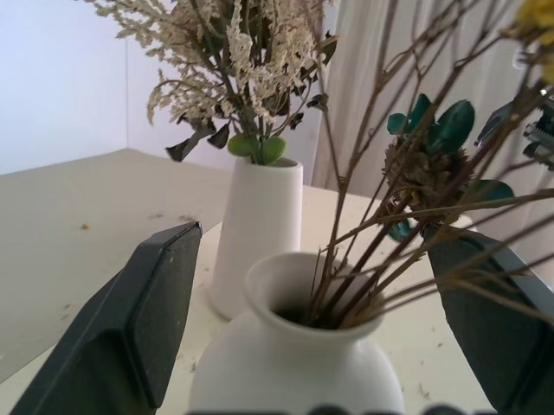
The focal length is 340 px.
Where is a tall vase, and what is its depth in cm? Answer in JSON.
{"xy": [262, 220], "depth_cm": 27.2}
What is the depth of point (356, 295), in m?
0.121
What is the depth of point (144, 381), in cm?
6.6
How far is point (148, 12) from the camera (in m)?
0.189
